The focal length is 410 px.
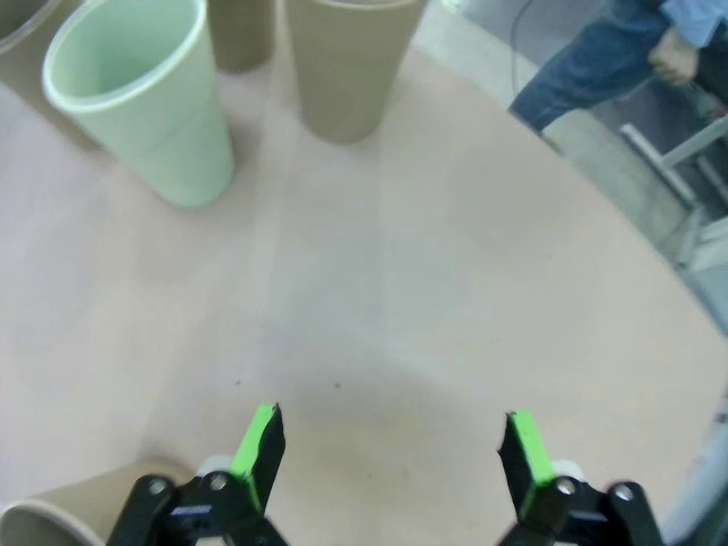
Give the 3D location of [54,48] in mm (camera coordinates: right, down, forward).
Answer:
(-157, -122, 138)

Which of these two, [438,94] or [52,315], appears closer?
[52,315]

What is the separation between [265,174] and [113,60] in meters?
0.152

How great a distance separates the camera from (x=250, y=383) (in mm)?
287

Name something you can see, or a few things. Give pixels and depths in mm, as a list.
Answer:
- mint cup (141, 98): 144 mm

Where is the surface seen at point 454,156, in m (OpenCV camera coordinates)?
(0.079, -0.110, 0.328)

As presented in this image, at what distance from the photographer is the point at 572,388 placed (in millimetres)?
310

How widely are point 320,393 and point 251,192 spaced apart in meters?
0.162

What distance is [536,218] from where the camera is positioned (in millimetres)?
327

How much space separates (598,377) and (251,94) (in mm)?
393

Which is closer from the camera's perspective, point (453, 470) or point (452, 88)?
point (453, 470)

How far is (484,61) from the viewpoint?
146.6 cm

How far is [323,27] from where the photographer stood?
0.181m

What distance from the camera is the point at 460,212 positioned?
1.051 feet

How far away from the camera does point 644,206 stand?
142.3 cm

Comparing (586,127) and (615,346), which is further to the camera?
(586,127)

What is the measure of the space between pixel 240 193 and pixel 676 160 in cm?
187.2

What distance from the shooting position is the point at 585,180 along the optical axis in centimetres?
33.9
